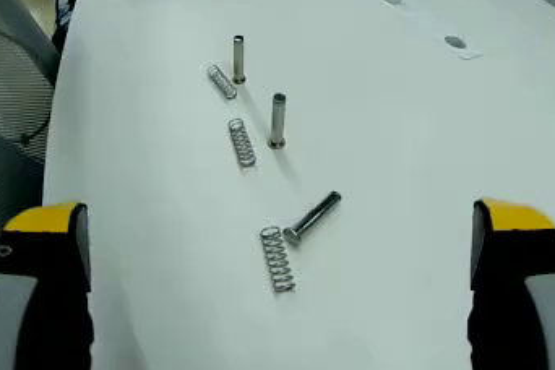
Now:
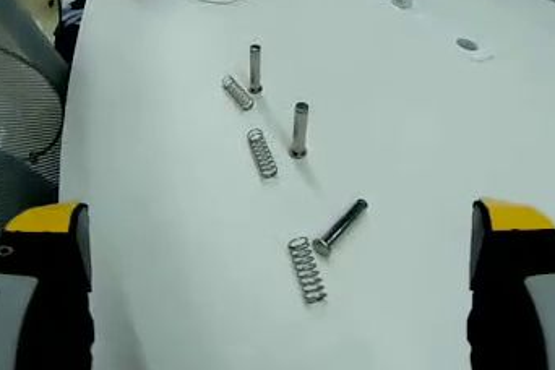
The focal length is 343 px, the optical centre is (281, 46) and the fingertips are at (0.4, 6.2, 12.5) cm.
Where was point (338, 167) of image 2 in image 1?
[315, 160]
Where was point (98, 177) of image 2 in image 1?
[83, 161]
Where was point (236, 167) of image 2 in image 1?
[218, 156]
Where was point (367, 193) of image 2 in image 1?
[342, 187]
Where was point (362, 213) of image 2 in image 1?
[335, 205]
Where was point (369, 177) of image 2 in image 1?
[347, 171]
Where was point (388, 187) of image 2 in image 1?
[367, 181]
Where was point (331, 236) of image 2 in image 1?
[303, 226]
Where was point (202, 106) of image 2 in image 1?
[188, 94]
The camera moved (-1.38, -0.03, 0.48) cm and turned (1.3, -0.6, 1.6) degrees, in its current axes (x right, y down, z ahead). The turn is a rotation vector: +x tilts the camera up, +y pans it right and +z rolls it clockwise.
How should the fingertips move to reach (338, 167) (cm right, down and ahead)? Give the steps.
In image 1: (315, 160)
Lens distortion: too large to triangulate
Depth by eye ≈ 30.0 cm
Right of the camera ≈ 5.2 cm
Down from the camera ≈ 11.2 cm
Offset = (right, down, depth) - fingertips = (5.2, 11.2, 30.0) - (0.4, 6.2, 12.5) = (4.8, 5.0, 17.5) cm
Between the fingers? no
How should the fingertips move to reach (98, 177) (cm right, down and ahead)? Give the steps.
In image 1: (83, 161)
Lens distortion: too large to triangulate
Depth by eye ≈ 26.8 cm
Right of the camera ≈ -17.0 cm
Down from the camera ≈ 12.2 cm
Offset = (right, down, depth) - fingertips = (-17.0, 12.2, 26.8) - (0.4, 6.2, 12.5) = (-17.4, 6.0, 14.3) cm
Between the fingers? no
